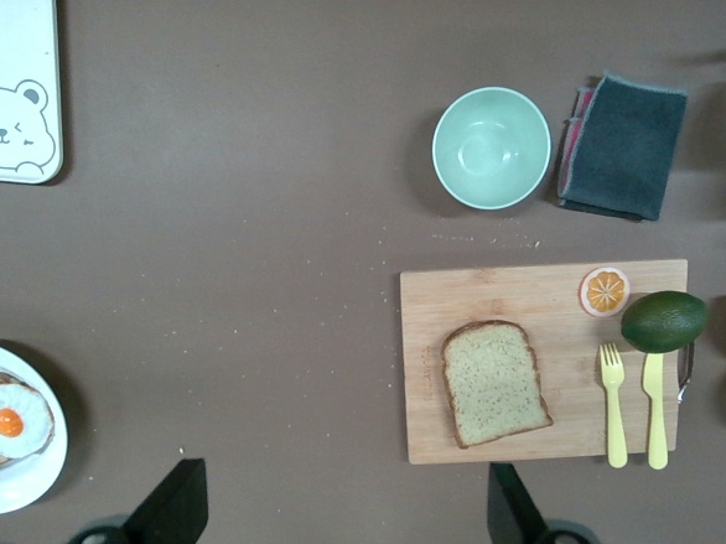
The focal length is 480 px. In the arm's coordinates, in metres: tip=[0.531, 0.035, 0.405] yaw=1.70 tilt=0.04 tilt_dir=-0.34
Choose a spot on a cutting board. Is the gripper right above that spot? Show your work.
Cutting board: pixel (535, 298)
Where the gripper would land: (377, 296)
Error right in the picture ≈ 0.183 m
Error up in the picture ≈ -0.003 m
Picture right, in the arm's axes = (cos(yaw), sin(yaw)) = (cos(1.70), sin(1.70)) = (-0.129, 0.992)
Picture up, in the arm's axes = (-sin(yaw), cos(yaw)) = (-0.992, -0.129)
Move = error right × picture right + error up × picture up = 0.183 × (-0.129, 0.992) + (-0.003) × (-0.992, -0.129) = (-0.021, 0.182) m
New position = tip + move = (0.531, 0.035) + (-0.021, 0.182) = (0.510, 0.217) m
Length of the move = √((-0.021)² + 0.182²) = 0.183 m
Lined up (within 0.02 m)? 0.183 ≥ 0.02, so no
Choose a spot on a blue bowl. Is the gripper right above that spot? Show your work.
Blue bowl: pixel (492, 141)
Where the gripper would land: (377, 296)
Error right in the picture ≈ 0.128 m
Error up in the picture ≈ 0.171 m
Picture right, in the arm's axes = (cos(yaw), sin(yaw)) = (cos(1.70), sin(1.70)) = (-0.129, 0.992)
Picture up, in the arm's axes = (-sin(yaw), cos(yaw)) = (-0.992, -0.129)
Move = error right × picture right + error up × picture up = 0.128 × (-0.129, 0.992) + 0.171 × (-0.992, -0.129) = (-0.186, 0.105) m
New position = tip + move = (0.531, 0.035) + (-0.186, 0.105) = (0.345, 0.140) m
Length of the move = √((-0.186)² + 0.105²) = 0.214 m
Lined up (within 0.02 m)? 0.214 ≥ 0.02, so no
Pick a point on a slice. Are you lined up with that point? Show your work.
Slice: pixel (492, 377)
Where the gripper would land: (377, 296)
Error right in the picture ≈ 0.131 m
Error up in the picture ≈ -0.092 m
Picture right, in the arm's axes = (cos(yaw), sin(yaw)) = (cos(1.70), sin(1.70)) = (-0.129, 0.992)
Picture up, in the arm's axes = (-sin(yaw), cos(yaw)) = (-0.992, -0.129)
Move = error right × picture right + error up × picture up = 0.131 × (-0.129, 0.992) + (-0.092) × (-0.992, -0.129) = (0.074, 0.142) m
New position = tip + move = (0.531, 0.035) + (0.074, 0.142) = (0.605, 0.177) m
Length of the move = √(0.074² + 0.142²) = 0.160 m
Lined up (within 0.02 m)? 0.160 ≥ 0.02, so no
